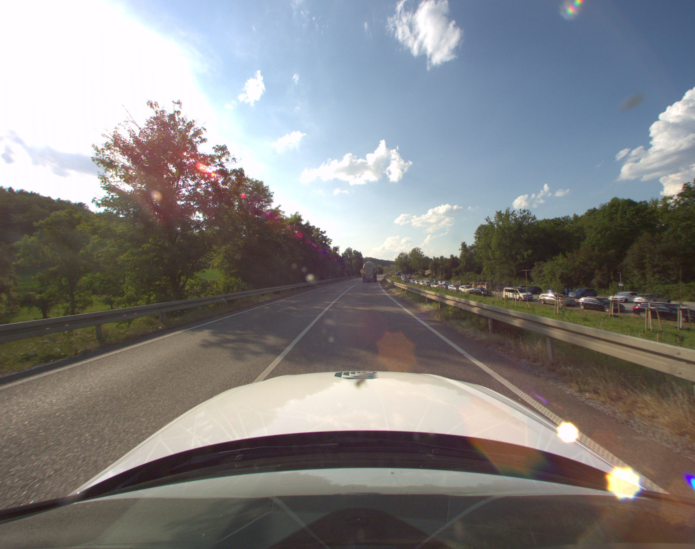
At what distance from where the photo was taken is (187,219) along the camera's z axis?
53.1ft

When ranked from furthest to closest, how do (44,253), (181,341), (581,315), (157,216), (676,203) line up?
(676,203) → (44,253) → (581,315) → (157,216) → (181,341)

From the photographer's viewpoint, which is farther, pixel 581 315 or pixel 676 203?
pixel 676 203

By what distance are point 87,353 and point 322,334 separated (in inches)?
190

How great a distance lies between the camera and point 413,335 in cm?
658

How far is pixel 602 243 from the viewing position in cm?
4829

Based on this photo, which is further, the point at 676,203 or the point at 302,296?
the point at 676,203

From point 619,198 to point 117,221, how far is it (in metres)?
76.8

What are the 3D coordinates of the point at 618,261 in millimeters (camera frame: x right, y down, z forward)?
(49158, -2122, 47973)

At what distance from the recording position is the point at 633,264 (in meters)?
42.7

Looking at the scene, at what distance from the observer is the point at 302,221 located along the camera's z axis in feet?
117

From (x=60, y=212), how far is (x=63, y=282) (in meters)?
10.4

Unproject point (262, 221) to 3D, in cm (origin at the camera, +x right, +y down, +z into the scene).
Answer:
(-811, -459, 2353)

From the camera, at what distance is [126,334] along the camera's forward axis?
6587mm

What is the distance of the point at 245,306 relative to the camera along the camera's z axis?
506 inches

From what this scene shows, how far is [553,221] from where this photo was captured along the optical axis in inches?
3058

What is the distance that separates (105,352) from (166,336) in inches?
55.1

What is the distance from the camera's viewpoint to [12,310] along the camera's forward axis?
39890 mm

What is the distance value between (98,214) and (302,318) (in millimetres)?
13934

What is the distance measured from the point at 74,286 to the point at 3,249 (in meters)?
44.2

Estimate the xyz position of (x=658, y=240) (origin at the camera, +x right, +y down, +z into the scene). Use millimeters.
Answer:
(49634, -5147, 42188)

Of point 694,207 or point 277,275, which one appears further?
point 694,207

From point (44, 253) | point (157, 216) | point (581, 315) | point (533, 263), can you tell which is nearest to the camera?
point (157, 216)
